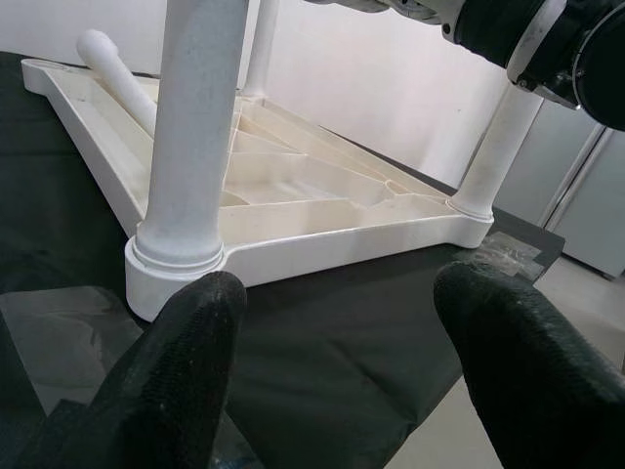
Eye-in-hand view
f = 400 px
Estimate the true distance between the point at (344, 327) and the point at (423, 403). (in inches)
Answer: around 2.7 in
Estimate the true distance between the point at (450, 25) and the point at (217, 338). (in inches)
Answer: around 9.8 in
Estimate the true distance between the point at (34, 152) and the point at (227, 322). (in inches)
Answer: around 15.1 in
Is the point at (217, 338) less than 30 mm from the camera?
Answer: no
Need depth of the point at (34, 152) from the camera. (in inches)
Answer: around 14.5 in
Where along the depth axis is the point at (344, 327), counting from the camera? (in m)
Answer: around 0.271 m
